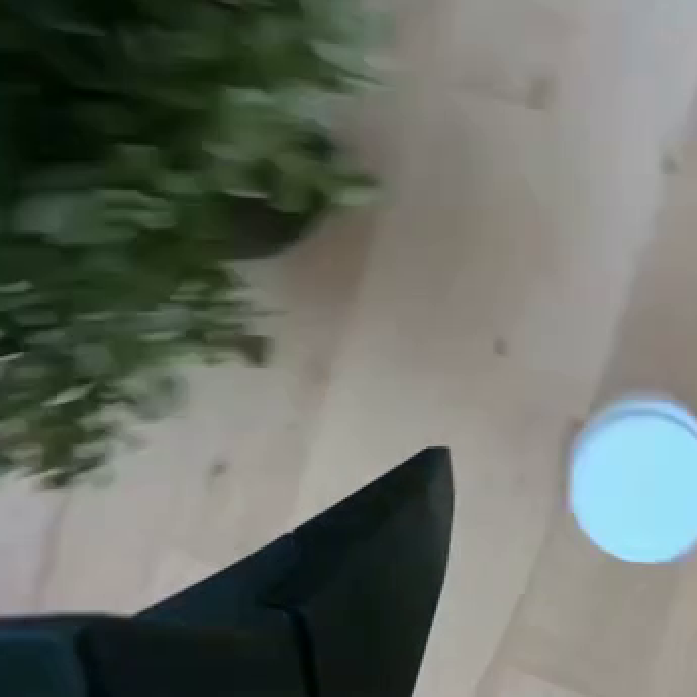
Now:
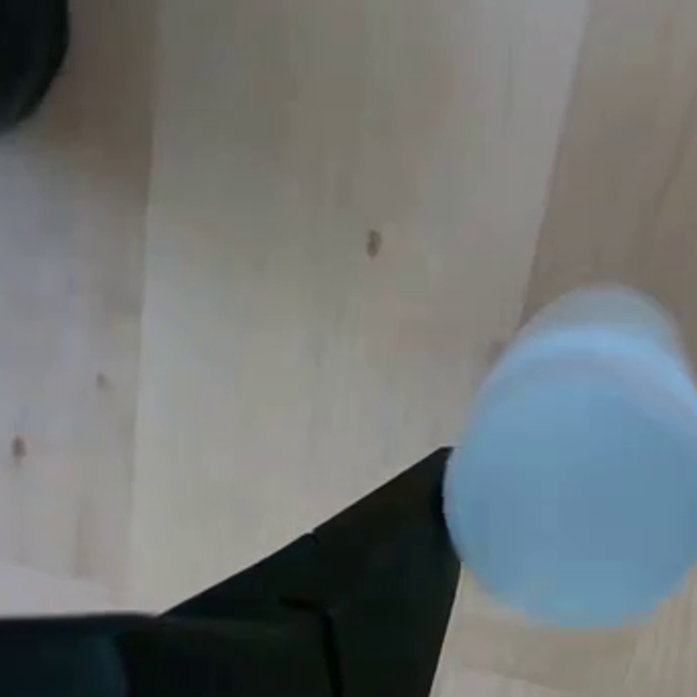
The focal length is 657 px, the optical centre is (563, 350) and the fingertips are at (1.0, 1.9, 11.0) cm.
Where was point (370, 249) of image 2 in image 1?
[497, 350]
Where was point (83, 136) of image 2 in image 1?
[314, 272]
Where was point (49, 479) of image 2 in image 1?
[236, 495]
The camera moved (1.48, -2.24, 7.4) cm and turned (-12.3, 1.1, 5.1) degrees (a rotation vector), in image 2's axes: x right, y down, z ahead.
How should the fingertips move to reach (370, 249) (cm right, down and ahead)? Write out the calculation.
Match in image 1: (497, 350)
Lens distortion: small
With the camera's turn undone = (497, 350) rotated by (12.3, -1.1, -5.1) degrees = (476, 213)
Parallax in x = 476 - 370 = 106 px
Pixels from centre = 476 - 563 = -87 px
Depth = (focal length · move right - pixels from centre · move ahead) / parallax = (657 · 1.48 - (-87) · 7.4) / 106 = (972.36 - (-643.8)) / 106 = 1616.16 / 106 = 15.2 cm
Right of the camera = (x - centre x) · depth / focal length = (370 - 563) · 15.2 / 657 = -4.5 cm
Down from the camera = (y - centre y) · depth / focal length = (249 - 350) · 15.2 / 657 = -2.3 cm
From the fingertips = (right, down, depth) - fingertips = (-4.5, -2.3, 15.2) - (1.0, 1.9, 11.0) = (-5.5, -4.2, 4.2) cm
Would closing now pinch that exact spot? no
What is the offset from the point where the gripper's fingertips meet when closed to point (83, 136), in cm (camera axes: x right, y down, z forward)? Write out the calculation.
Match in image 1: (314, 272)
Lens distortion: small
With the camera's turn undone = (314, 272) rotated by (12.3, -1.1, -5.1) degrees = (275, 147)
Parallax in x = 275 - 83 = 192 px
Pixels from centre = 275 - 563 = -288 px
Depth = (focal length · move right - pixels from centre · move ahead) / parallax = (657 · 1.48 - (-288) · 7.4) / 192 = (972.36 - (-2131.2)) / 192 = 3103.56 / 192 = 16.2 cm
Right of the camera = (x - centre x) · depth / focal length = (83 - 563) · 16.2 / 657 = -11.8 cm
Down from the camera = (y - centre y) · depth / focal length = (136 - 350) · 16.2 / 657 = -5.3 cm
From the fingertips = (right, down, depth) - fingertips = (-11.8, -5.3, 16.2) - (1.0, 1.9, 11.0) = (-12.8, -7.2, 5.2) cm
Would closing now pinch that exact spot? no
